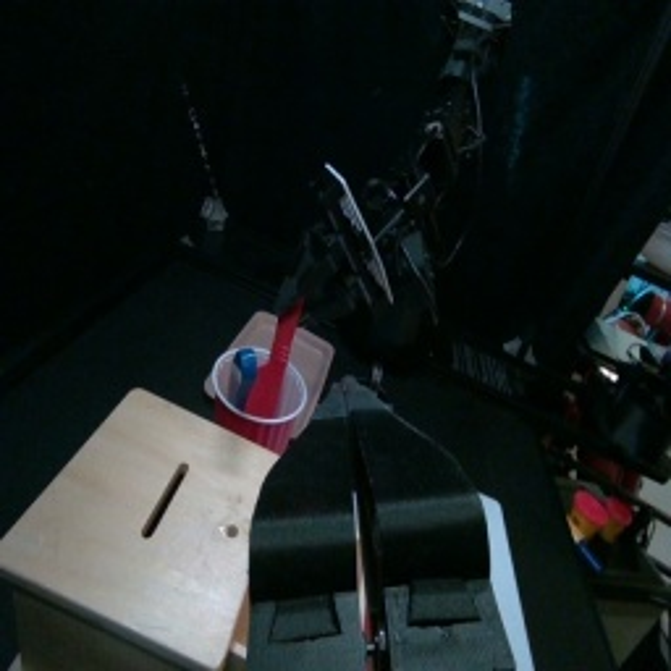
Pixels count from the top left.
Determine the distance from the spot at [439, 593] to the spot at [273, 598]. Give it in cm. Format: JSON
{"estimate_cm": 2.9}
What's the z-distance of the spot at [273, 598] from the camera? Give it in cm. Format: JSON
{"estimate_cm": 7.2}
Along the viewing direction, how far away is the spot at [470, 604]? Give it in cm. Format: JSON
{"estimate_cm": 7.3}
